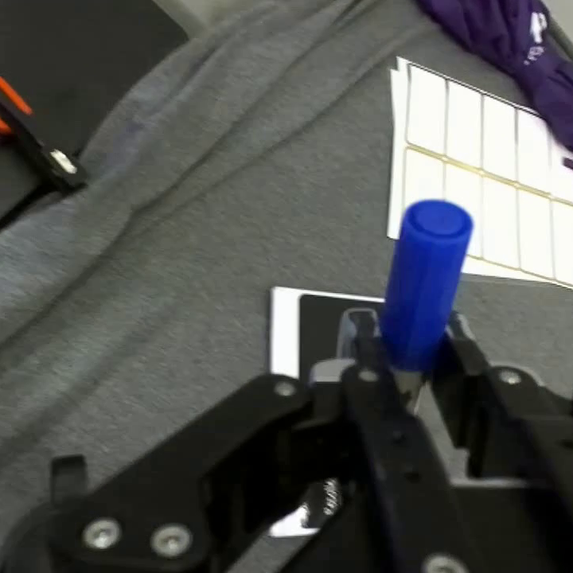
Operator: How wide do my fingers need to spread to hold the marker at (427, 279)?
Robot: Looks like 1.7 cm.
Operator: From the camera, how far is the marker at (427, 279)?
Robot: Maybe 13.9 cm.
